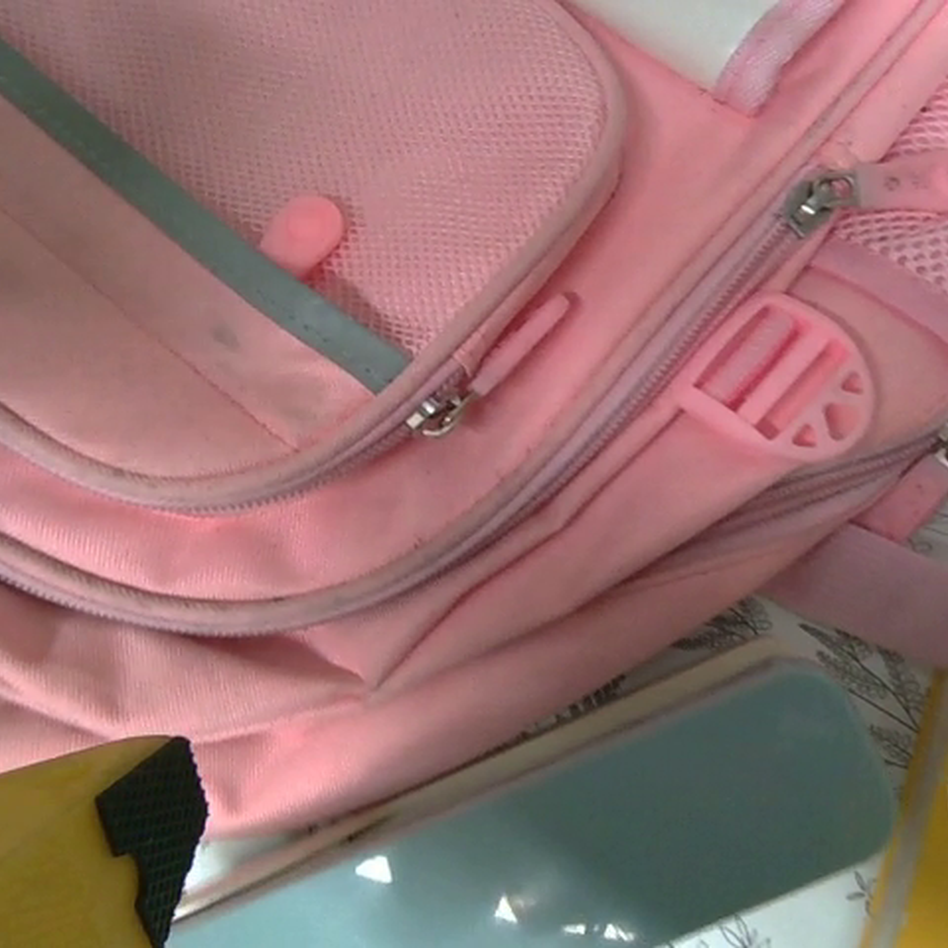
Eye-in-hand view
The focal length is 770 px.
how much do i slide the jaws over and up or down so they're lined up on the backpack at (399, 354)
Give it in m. Left: 0.033 m and up: 0.029 m.
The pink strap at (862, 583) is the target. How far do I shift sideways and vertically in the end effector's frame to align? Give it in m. Right: 0.071 m and down: 0.031 m.
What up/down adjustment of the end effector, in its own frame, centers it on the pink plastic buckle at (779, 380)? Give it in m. Up: 0.021 m.
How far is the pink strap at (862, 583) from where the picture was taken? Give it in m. Around 0.187 m.
